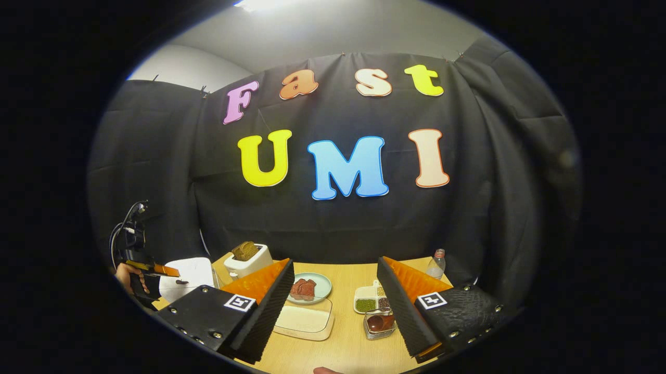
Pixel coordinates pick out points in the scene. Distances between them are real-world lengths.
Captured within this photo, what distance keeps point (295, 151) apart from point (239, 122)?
0.43 meters

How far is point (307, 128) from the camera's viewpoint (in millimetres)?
735

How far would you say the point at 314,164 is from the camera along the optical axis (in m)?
0.74

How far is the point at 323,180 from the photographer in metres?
0.74

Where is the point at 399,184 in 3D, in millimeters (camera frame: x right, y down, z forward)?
(286, -30, 690)

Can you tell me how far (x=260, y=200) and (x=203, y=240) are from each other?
1.943 feet

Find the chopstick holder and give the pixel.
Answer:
(380, 322)

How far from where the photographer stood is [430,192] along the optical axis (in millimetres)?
666

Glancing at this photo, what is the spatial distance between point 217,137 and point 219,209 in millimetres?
490

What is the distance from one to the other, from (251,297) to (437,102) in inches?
39.69

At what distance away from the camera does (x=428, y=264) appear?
0.42 m

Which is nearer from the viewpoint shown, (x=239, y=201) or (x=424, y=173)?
(x=424, y=173)

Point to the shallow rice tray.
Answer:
(305, 322)

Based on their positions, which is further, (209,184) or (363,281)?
(209,184)

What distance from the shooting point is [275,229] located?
783mm

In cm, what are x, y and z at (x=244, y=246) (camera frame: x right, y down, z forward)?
(-33.6, 24.1, 52.6)

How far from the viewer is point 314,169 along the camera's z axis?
74.1 centimetres

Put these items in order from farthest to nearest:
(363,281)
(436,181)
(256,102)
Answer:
(256,102) > (436,181) > (363,281)

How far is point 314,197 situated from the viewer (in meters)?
0.75
